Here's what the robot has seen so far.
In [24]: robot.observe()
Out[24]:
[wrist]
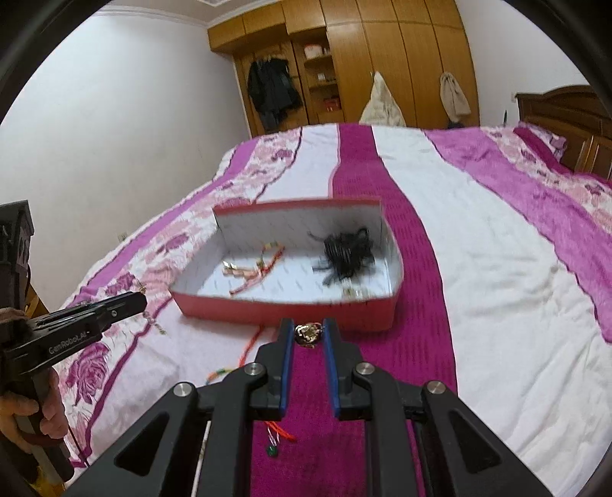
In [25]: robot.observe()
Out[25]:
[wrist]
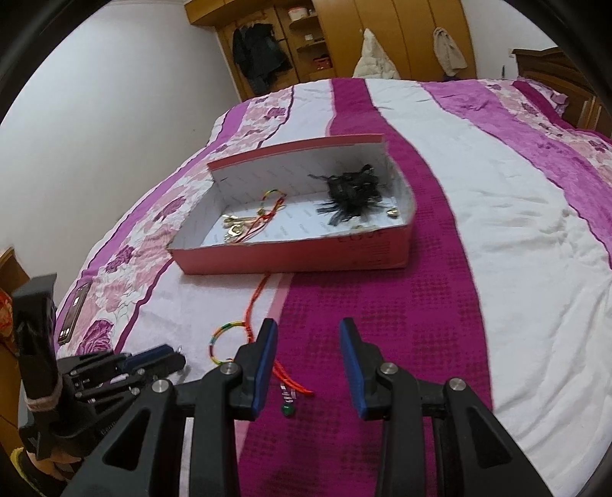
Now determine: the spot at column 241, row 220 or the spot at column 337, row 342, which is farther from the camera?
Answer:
The spot at column 241, row 220
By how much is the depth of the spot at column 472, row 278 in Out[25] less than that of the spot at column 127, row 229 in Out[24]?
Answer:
119.6 centimetres
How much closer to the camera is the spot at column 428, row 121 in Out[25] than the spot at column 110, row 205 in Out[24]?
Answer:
66.7 centimetres
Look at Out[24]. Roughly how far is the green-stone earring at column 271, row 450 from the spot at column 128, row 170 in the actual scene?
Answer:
196.3 centimetres
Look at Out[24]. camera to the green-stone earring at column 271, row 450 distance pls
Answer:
14.1 centimetres
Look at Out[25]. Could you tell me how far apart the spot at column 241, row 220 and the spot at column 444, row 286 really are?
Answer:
26.8 centimetres
